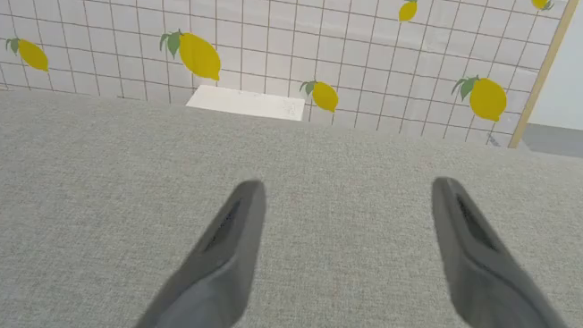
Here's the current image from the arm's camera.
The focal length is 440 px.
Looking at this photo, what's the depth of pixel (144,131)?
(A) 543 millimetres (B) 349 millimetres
B
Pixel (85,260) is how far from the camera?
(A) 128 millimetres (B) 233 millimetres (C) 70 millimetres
B
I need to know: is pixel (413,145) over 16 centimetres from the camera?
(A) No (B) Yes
B
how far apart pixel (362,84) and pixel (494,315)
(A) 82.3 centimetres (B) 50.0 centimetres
A
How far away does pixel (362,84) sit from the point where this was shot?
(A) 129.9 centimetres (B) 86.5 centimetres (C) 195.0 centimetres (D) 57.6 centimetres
B
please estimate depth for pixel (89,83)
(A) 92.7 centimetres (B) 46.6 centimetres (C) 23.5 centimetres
A
